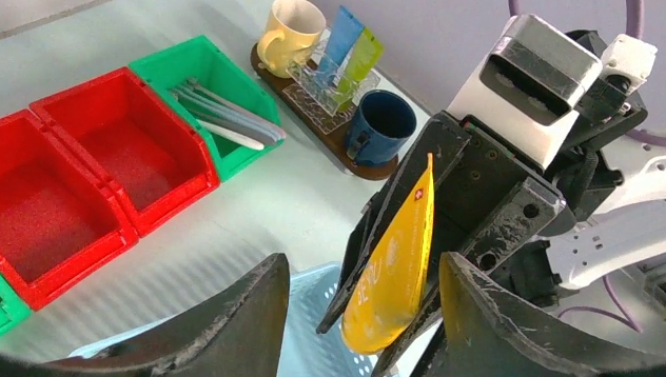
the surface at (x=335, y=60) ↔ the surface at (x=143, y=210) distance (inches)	13.3
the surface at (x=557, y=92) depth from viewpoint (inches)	7.1
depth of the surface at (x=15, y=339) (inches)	18.7
